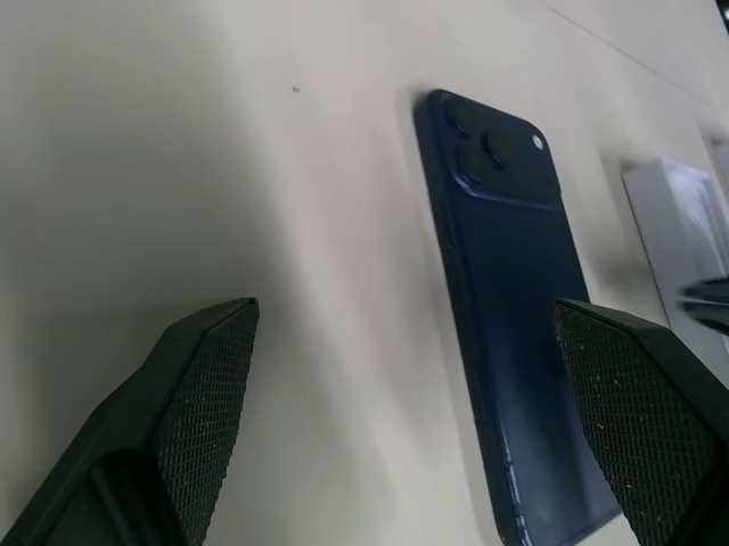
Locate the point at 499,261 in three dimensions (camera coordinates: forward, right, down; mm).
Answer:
(153, 46, -4)

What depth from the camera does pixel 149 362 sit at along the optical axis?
6.7 centimetres

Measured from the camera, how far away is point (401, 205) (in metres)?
0.146

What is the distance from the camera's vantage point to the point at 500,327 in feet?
0.474

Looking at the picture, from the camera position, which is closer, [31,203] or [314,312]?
[31,203]

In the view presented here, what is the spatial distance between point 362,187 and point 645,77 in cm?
33.1

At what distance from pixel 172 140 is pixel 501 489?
13.1 centimetres

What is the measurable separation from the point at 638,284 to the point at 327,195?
196mm

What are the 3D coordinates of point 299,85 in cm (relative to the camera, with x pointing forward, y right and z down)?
(13.2, -2.0, -5.6)

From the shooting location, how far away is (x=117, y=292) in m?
0.087

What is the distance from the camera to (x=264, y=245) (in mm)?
111

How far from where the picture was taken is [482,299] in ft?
0.469

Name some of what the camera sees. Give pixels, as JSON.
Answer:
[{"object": "phone", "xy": [512, 307]}]

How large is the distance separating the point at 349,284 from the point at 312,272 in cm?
1.2

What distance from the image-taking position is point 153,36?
0.354ft

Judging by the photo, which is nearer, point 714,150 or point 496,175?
point 496,175

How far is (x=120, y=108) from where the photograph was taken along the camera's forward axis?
9.8 centimetres

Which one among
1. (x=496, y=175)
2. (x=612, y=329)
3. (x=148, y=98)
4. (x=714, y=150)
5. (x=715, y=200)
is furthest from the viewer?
(x=714, y=150)
